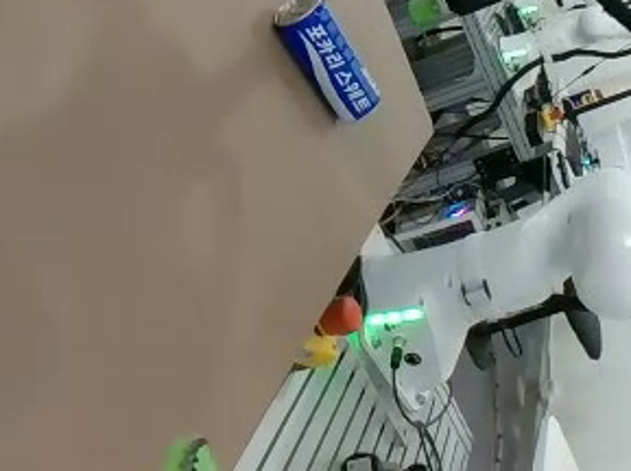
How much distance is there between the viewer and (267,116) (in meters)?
0.68

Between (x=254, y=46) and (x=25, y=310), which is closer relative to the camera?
(x=25, y=310)

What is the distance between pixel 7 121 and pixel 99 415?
16.6 cm

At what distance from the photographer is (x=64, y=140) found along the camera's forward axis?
1.476 feet

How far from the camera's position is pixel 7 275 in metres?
0.39

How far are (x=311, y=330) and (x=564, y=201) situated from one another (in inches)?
18.02

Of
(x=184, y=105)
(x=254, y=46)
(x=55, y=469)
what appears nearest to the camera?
(x=55, y=469)

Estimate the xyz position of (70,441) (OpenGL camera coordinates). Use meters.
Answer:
(-0.130, -0.107, -0.394)

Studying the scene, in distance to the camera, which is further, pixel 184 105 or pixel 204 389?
pixel 184 105

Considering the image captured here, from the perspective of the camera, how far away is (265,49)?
709mm

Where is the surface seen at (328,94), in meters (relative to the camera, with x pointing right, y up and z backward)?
(0.011, 0.138, -0.768)

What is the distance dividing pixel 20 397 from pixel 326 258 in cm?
37.2

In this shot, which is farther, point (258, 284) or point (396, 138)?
point (396, 138)

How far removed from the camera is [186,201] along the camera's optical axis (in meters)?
0.54

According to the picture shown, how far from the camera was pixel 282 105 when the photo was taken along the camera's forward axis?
0.71 meters

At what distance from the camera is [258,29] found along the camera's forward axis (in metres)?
0.70

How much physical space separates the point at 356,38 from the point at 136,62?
44.3 centimetres

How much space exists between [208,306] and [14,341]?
0.572 ft

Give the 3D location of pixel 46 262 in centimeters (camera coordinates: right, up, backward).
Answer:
(-14.7, -1.5, -41.6)

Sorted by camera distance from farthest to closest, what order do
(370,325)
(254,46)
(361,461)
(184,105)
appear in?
1. (370,325)
2. (361,461)
3. (254,46)
4. (184,105)

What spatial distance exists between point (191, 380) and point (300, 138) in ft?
0.97

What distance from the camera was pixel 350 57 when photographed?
2.510 ft

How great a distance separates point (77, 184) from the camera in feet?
1.49
